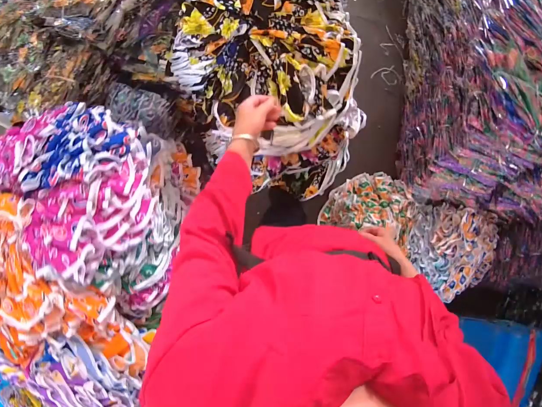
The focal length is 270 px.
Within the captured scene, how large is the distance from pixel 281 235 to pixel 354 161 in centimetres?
91.9

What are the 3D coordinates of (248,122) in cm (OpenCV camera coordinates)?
(-3.7, -14.0, 44.9)

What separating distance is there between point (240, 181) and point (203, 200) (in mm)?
65

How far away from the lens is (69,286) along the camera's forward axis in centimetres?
41.5

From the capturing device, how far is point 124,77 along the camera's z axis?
2.695 ft

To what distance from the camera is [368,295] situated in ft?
0.828

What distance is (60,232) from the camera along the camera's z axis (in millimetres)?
387

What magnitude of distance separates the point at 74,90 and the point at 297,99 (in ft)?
2.369

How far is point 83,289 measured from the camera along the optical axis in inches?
17.65

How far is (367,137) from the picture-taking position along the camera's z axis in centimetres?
127.5

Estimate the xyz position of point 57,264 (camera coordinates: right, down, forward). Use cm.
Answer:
(-41.0, 12.7, 38.6)

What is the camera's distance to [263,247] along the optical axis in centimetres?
47.1

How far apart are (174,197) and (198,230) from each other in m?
0.430

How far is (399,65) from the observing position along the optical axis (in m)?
1.243

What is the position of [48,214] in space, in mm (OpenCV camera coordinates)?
(-448, 29, 403)

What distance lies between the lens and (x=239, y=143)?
1.402 ft

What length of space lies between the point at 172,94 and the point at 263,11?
19.39 inches
